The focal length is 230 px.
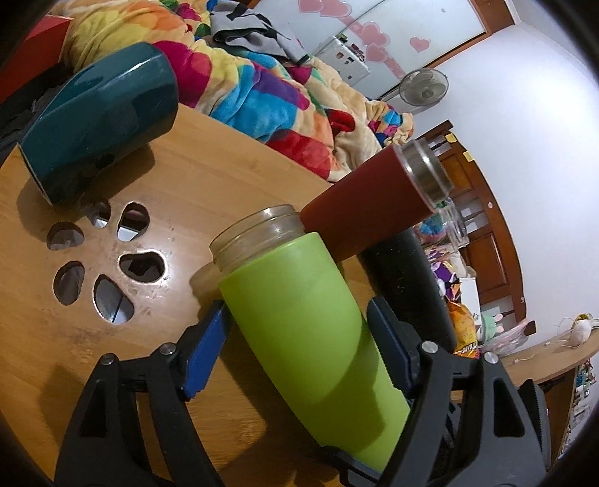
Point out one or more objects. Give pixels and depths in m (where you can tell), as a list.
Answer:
- blanket (255, 94): 0.340 m
- mug (101, 120)
- cup (315, 337): 0.096 m

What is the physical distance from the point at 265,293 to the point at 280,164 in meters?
0.170

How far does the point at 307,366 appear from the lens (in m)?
0.095

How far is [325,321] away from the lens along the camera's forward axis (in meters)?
0.099

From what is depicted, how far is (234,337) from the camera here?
12.8 cm

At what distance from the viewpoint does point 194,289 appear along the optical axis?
0.124 metres

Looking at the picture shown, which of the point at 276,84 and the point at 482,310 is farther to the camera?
the point at 482,310

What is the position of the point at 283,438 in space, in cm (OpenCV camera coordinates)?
(-1.1, 13.1, 11.1)

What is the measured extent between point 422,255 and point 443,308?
7.3 cm

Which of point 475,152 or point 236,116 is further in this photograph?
point 475,152

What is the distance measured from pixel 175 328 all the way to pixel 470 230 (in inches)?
57.51

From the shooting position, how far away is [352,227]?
0.166 meters

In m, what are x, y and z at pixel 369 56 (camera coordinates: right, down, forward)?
(0.621, -1.656, 1.490)

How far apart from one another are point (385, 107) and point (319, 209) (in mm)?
957

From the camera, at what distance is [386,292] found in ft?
0.848

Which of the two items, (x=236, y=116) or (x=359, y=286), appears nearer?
(x=359, y=286)

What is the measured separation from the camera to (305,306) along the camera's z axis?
0.098m

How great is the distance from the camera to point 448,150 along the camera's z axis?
4.151 ft
